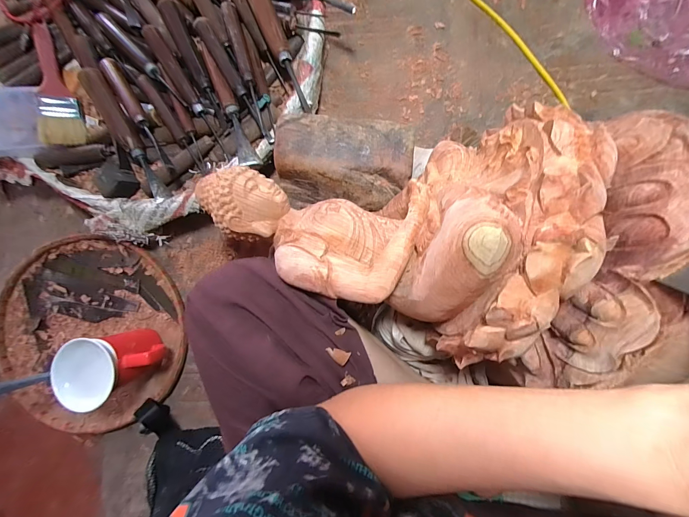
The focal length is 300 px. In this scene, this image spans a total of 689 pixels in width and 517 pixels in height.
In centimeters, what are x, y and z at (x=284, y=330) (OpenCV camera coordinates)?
(-5.3, 6.5, 27.2)

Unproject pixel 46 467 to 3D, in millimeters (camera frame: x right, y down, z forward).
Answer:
(-536, 376, 547)

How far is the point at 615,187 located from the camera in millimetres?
221

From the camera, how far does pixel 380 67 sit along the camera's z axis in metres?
0.454

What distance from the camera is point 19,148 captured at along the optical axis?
1.433 ft

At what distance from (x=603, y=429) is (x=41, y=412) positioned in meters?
0.737

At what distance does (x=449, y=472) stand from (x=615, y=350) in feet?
0.448

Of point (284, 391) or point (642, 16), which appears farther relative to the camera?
point (642, 16)

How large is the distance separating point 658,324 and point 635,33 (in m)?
0.477

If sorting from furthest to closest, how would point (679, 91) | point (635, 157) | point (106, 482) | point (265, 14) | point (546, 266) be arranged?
point (106, 482) → point (679, 91) → point (265, 14) → point (635, 157) → point (546, 266)

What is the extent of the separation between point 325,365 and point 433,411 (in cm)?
11.8

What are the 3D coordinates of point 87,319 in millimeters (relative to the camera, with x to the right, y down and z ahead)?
(-420, 99, 498)

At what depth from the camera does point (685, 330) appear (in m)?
0.179

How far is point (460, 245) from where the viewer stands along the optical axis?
0.195 m

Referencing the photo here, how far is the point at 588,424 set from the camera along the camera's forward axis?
14.5 cm

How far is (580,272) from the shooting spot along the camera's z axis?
0.605ft

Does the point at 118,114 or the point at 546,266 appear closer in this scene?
the point at 546,266

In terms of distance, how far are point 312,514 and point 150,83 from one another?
0.508m

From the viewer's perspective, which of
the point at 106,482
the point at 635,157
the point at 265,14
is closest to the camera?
the point at 635,157

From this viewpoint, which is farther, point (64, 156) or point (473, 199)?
point (64, 156)

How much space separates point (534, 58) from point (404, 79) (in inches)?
7.28

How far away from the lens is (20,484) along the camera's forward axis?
0.571 meters

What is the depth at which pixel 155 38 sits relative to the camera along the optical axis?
1.298 feet
